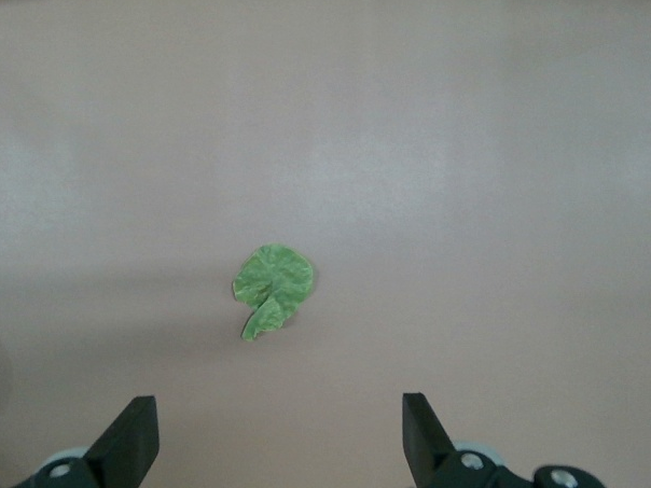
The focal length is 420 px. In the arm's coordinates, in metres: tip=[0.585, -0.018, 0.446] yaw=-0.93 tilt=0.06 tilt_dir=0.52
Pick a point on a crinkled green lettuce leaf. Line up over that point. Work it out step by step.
Crinkled green lettuce leaf: pixel (274, 288)
Spot straight below the gripper: (296, 272)
Gap right in the image ≈ -0.033 m
Gap up in the image ≈ -0.022 m
Image right, in the arm's axes = (cos(yaw), sin(yaw)) = (cos(-0.93), sin(-0.93)) = (0.598, -0.802)
Image up, in the arm's axes = (-sin(yaw), cos(yaw)) = (0.802, 0.598)
Move = gap right × image right + gap up × image up = -0.033 × (0.598, -0.802) + (-0.022) × (0.802, 0.598) = (-0.037, 0.013) m
Target = tip + move = (0.585, -0.018) + (-0.037, 0.013) = (0.548, -0.005) m
Distance to move = √((-0.037)² + 0.013²) = 0.039 m
Lined up before moving (within 0.02 m)? 0.039 ≥ 0.02, so no
